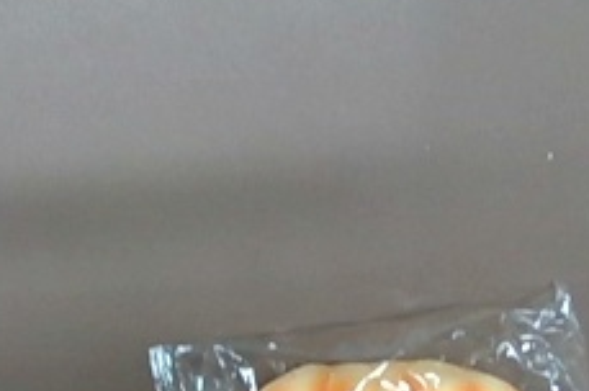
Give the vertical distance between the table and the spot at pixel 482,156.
Its height is 0mm.

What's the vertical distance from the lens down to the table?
It's 457mm up.

